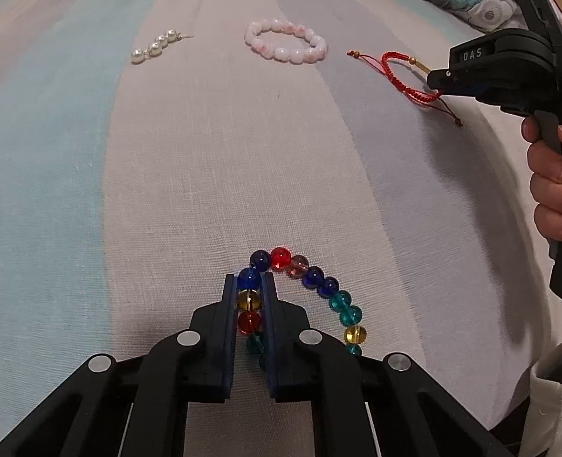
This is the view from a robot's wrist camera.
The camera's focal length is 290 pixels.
The distance between the lens and point (383, 335) is 13 cm.
Of point (448, 161) and point (395, 278), the one nearer the lens is point (395, 278).
Looking through the camera, point (175, 233) is about 13 cm away.
In camera coordinates, point (357, 140) has a depth of 17 cm.
